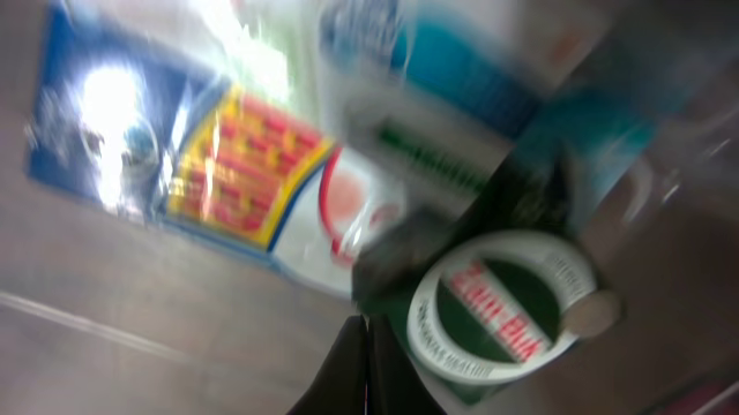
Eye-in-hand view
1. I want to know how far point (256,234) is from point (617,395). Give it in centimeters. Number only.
23.6
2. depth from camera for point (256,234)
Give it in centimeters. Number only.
13.5
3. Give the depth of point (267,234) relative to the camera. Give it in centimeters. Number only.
13.5
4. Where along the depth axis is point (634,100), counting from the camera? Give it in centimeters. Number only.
14.6
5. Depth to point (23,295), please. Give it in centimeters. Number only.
16.6
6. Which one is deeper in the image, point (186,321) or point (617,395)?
point (617,395)
